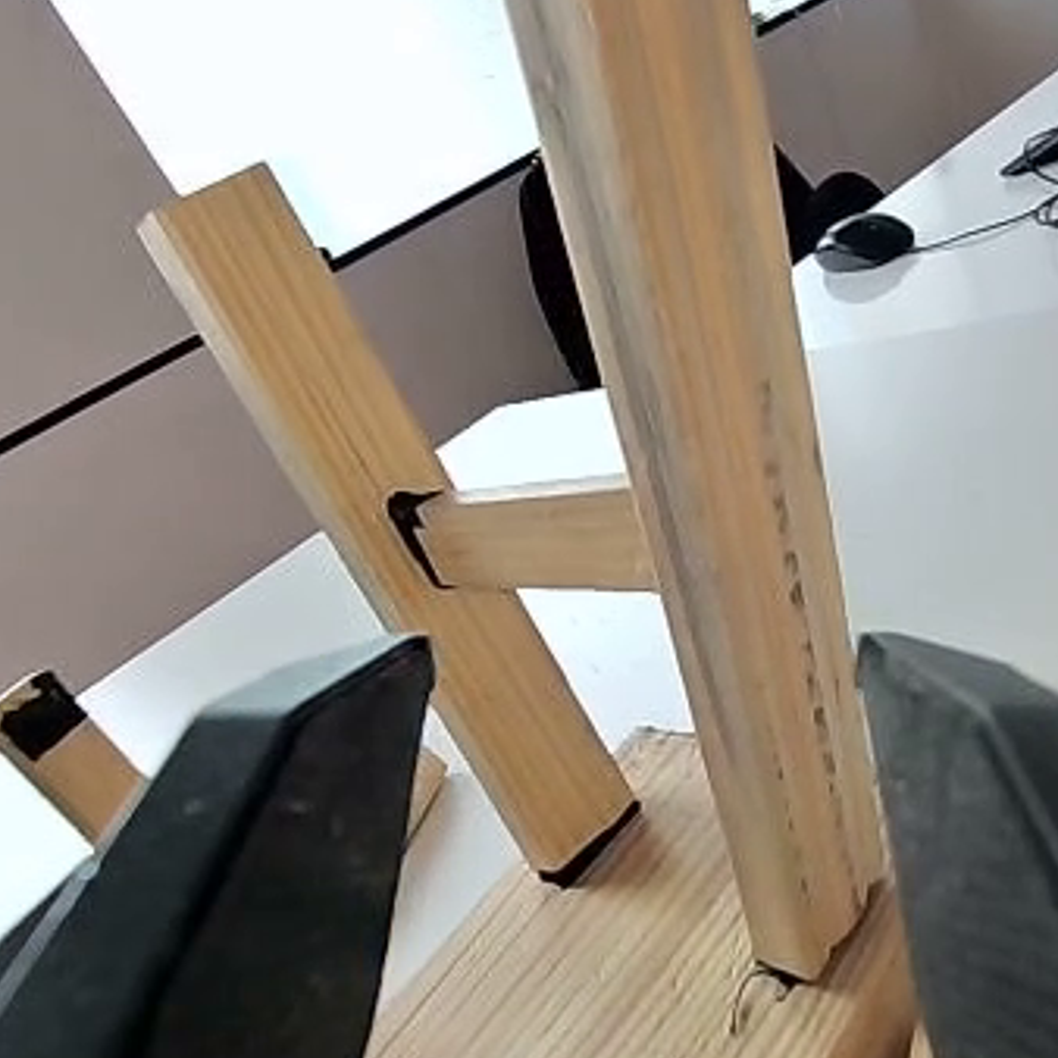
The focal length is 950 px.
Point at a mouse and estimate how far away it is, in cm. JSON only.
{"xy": [865, 242], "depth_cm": 82.3}
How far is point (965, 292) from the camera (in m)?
0.646
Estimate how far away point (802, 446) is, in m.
0.166
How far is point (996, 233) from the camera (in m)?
0.726
